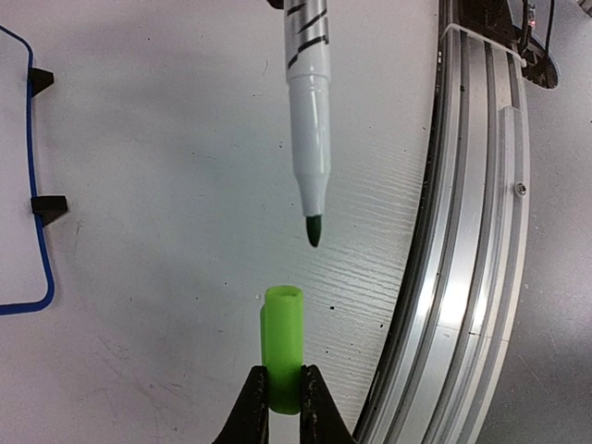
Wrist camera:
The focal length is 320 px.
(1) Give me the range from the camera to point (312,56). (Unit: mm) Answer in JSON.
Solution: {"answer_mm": 59}
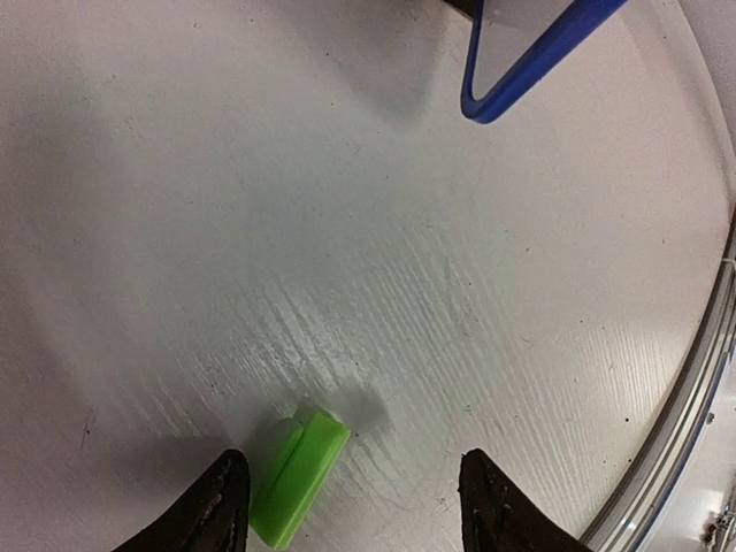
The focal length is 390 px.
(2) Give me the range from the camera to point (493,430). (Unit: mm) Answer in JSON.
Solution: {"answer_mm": 135}
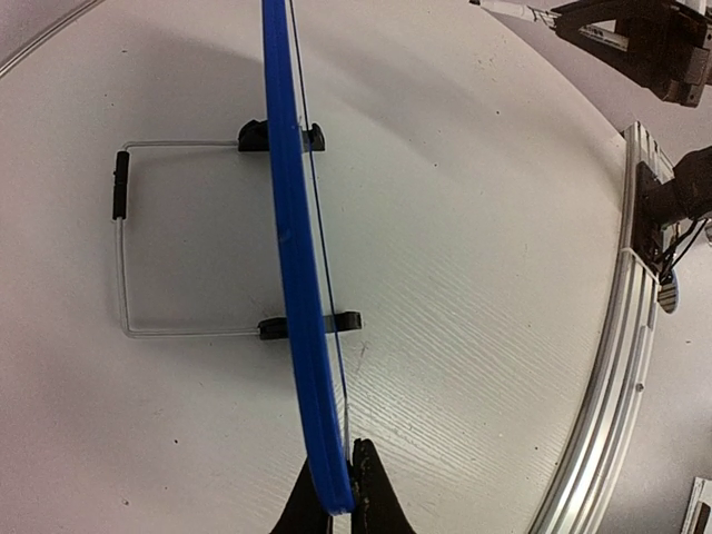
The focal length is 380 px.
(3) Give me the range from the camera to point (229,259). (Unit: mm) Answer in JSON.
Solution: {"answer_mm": 274}
